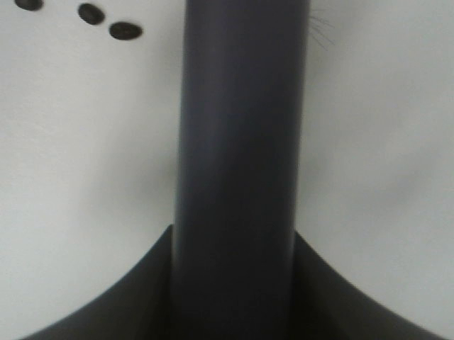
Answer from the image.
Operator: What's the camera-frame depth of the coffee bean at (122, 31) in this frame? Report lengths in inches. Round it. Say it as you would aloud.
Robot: six inches
